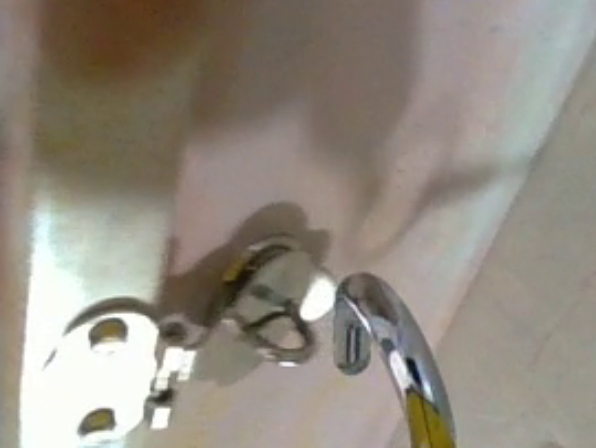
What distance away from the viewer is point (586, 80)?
124 mm

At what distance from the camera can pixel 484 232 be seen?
0.477 ft

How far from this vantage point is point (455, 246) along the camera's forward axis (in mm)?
143

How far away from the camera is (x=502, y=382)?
0.155m
